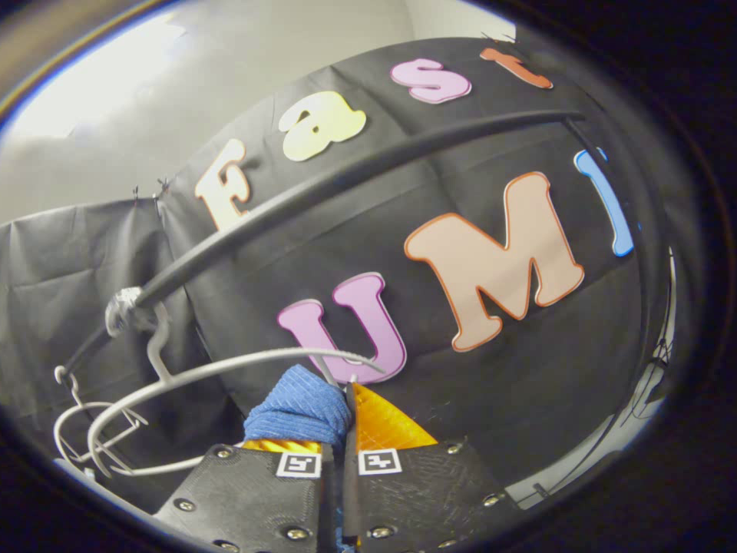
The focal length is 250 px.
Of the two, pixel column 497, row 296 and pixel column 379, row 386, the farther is pixel column 379, row 386.
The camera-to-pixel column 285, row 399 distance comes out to 0.09 metres.
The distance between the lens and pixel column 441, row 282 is 0.46 metres.
